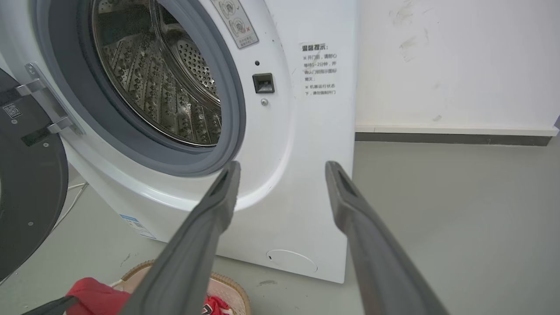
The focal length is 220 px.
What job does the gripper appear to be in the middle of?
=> It seems to be doing laundry, either loading or unloading the washing machine.
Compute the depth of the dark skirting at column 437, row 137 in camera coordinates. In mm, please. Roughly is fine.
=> 806 mm
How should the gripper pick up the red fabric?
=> Pinch a loose fold and lift gently.
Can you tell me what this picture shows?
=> A two-fingered gripper is in front of a white front-loading machine with its round door open, above a basket holding red fabric on a grey floor.
